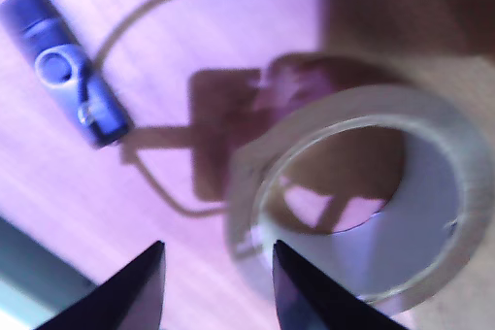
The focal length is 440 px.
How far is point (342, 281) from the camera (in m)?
0.196
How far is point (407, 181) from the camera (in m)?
0.213
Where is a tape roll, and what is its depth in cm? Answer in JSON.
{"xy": [401, 256], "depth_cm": 19.0}
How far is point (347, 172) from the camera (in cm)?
21.6
